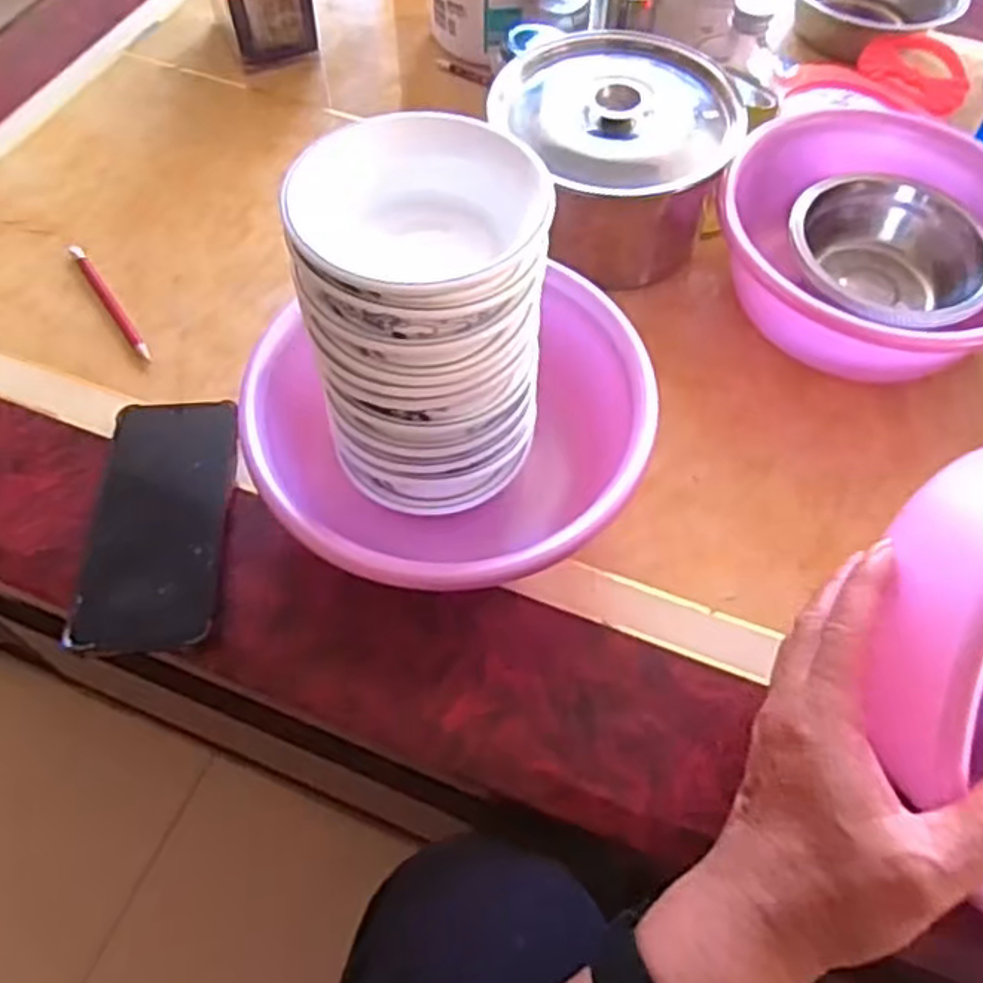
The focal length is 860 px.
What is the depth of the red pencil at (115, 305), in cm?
61.7
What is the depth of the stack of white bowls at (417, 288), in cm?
43.9
